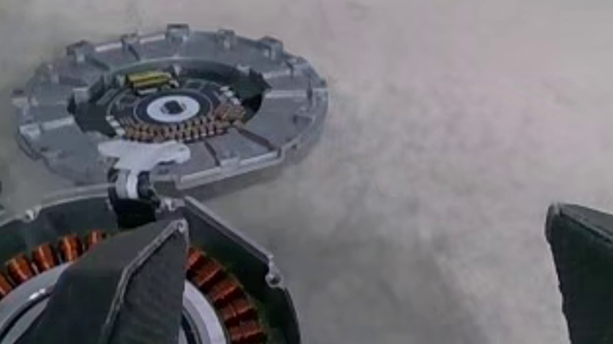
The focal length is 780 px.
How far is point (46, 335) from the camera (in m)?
0.071
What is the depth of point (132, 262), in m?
0.084
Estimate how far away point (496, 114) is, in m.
0.246
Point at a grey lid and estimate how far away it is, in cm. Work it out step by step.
Position in the image: (232, 97)
Edges: (21, 135), (325, 82)
Span in the image = sqrt((325 - 21)**2 + (135 - 82)**2) = 309 px
Physical span ~ 8.9 cm
Distance from the camera = focal length * physical span / span in the image = 780 * 8.9 / 309 = 22.5 cm
